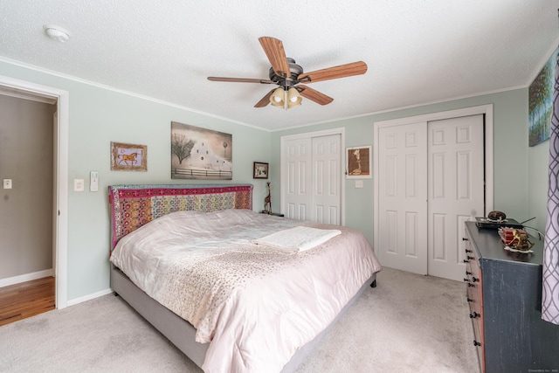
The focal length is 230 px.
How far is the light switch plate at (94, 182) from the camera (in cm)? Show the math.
Edges: (94, 171), (93, 192)
Physical size ≈ 22.4 cm
Size in pixels = √((94 − 93)² + (192 − 171)²) = 21 px
Distance from the camera = focal length × physical size ÷ size in pixels = 230 × 22.4 ÷ 21 = 245.3 cm
